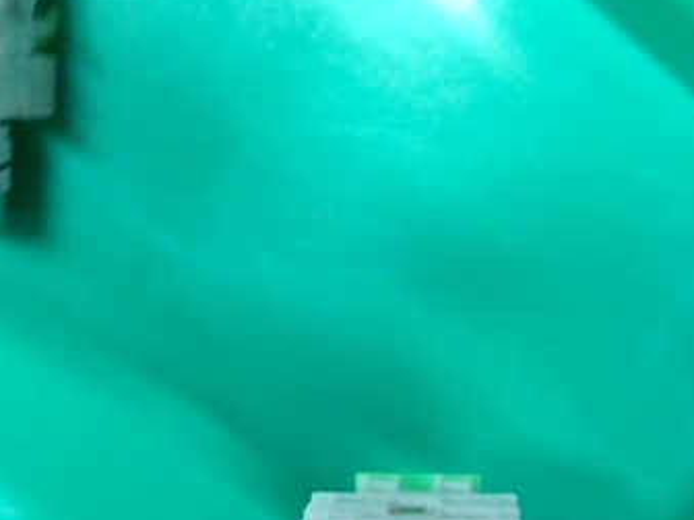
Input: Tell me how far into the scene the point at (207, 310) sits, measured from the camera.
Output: 20.9 cm
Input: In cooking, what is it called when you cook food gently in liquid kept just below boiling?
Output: Simmering
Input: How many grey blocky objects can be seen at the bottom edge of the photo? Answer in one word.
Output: One
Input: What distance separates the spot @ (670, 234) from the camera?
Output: 17.3 cm
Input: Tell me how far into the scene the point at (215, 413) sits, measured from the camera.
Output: 21.5 cm
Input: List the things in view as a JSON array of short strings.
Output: ["glossy green surface", "pale grey blocky part with green bits at the bottom edge", "grey blocky part at the upper left edge"]
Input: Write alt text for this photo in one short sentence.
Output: A blurry close view of a shiny green surface with grey blocky parts at the edges.
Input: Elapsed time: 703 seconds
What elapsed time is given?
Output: 703 seconds
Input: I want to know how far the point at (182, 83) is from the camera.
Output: 19.7 cm
